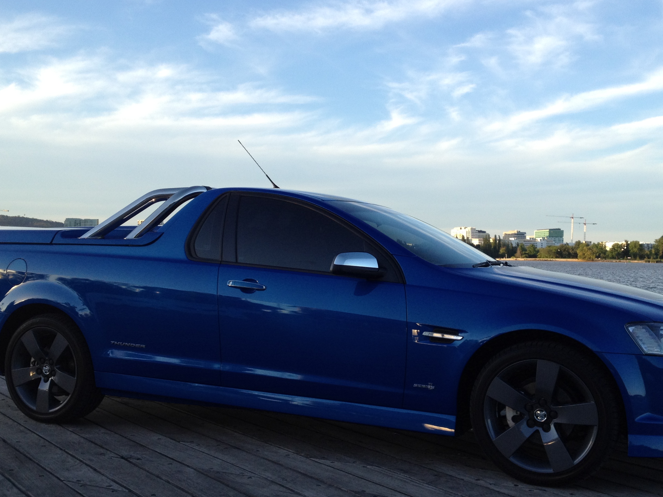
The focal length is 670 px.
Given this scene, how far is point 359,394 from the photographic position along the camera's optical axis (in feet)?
11.3

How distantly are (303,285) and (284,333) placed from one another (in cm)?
28

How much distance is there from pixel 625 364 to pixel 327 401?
1.48 metres

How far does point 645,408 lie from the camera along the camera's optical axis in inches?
119

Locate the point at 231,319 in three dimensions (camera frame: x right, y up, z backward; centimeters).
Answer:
(-55, -39, -372)

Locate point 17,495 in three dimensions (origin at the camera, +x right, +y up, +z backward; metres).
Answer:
(-1.33, -1.05, -2.88)

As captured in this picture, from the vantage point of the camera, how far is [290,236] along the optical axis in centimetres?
379

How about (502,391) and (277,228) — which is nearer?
(502,391)

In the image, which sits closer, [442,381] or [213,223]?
[442,381]

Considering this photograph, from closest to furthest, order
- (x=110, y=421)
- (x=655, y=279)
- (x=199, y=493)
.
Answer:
(x=199, y=493) → (x=110, y=421) → (x=655, y=279)

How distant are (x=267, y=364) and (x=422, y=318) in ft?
2.94

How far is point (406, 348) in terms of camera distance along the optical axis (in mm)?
3356

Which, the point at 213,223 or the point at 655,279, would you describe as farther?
the point at 655,279

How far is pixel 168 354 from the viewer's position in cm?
390

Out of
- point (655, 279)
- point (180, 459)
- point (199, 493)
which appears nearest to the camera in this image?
point (199, 493)

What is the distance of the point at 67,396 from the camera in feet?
13.8

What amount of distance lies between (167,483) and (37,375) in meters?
1.61

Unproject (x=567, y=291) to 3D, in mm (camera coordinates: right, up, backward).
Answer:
(1174, -215, -3298)

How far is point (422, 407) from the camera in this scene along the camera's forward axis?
336 centimetres

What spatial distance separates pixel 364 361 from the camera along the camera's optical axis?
342 centimetres

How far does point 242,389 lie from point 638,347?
205 centimetres

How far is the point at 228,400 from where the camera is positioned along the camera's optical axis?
3.76 meters

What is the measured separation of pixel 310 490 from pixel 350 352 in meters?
0.73
